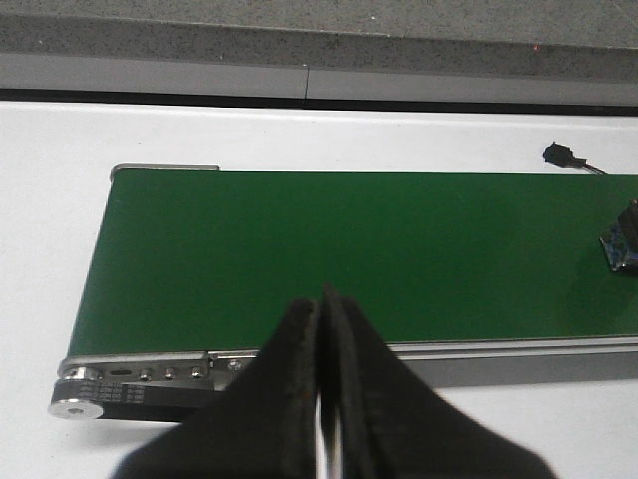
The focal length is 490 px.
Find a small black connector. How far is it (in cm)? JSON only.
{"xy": [564, 155], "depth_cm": 53.5}
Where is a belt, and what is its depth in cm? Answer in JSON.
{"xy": [348, 248], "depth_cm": 34.6}
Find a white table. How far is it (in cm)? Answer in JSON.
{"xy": [39, 248], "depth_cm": 39.3}
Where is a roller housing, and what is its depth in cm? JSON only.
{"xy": [129, 390], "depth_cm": 27.4}
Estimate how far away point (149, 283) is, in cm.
31.1
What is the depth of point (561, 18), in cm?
55.1
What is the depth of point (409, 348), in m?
0.303
